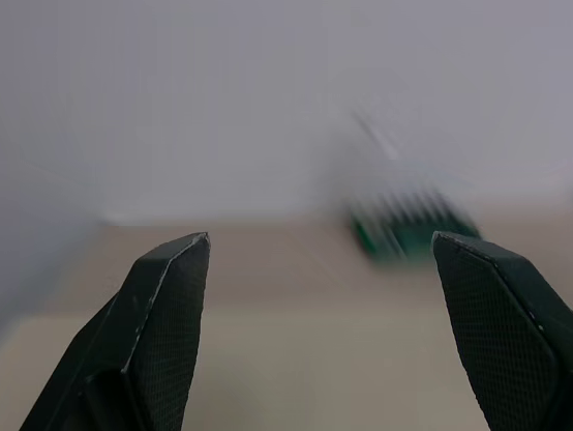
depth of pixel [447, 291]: 10 centimetres.
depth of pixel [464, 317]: 9 centimetres.
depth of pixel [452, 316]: 9 centimetres.
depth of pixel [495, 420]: 7 centimetres.
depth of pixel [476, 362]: 8 centimetres.
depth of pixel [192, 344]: 9 centimetres.
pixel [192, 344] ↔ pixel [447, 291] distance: 6 centimetres.
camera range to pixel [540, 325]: 6 centimetres.
